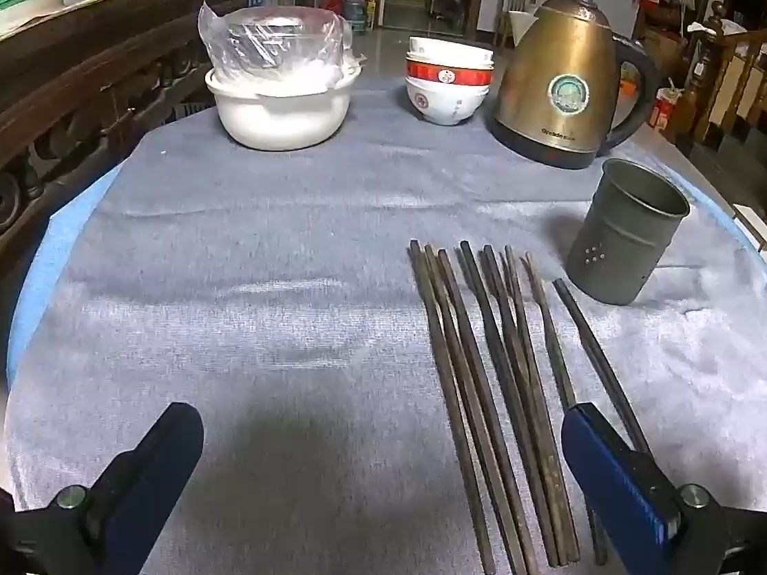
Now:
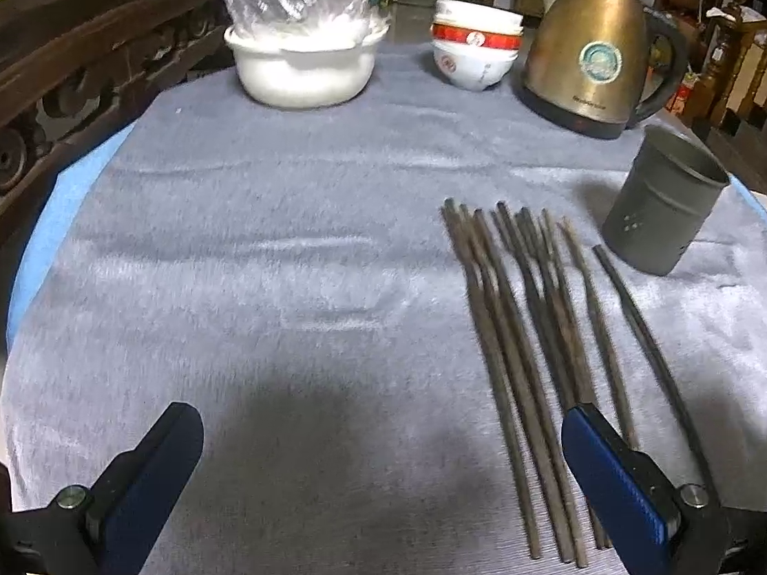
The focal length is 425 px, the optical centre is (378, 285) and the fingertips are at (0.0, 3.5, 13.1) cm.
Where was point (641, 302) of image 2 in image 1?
[600, 332]
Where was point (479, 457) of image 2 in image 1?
[436, 485]
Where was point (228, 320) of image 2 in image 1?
[210, 359]
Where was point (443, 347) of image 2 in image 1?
[405, 383]
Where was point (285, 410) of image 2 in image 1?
[260, 442]
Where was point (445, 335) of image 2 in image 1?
[407, 372]
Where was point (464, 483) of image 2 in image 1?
[421, 508]
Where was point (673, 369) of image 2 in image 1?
[631, 396]
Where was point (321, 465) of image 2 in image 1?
[294, 491]
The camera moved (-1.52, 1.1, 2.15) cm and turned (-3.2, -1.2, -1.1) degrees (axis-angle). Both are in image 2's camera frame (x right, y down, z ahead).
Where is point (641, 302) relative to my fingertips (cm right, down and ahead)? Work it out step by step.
Same point in image 1: (600, 332)
Lens distortion: too large to triangulate
Depth by eye ≈ 25.9 cm
Right of the camera ≈ 18.6 cm
Down from the camera ≈ 1.2 cm
From the fingertips = (right, down, depth) - fingertips = (18.6, 1.2, 25.9) - (0.0, 3.5, 13.1) = (18.6, -2.3, 12.8) cm
Would the fingertips close on that exact spot? no
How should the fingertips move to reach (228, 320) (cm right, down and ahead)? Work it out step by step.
Same point in image 1: (210, 359)
Lens distortion: too large to triangulate
Depth by eye ≈ 22.8 cm
Right of the camera ≈ -8.4 cm
Down from the camera ≈ 2.0 cm
From the fingertips = (right, down, depth) - fingertips = (-8.4, 2.0, 22.8) - (0.0, 3.5, 13.1) = (-8.4, -1.5, 9.7) cm
Would the fingertips close on that exact spot? no
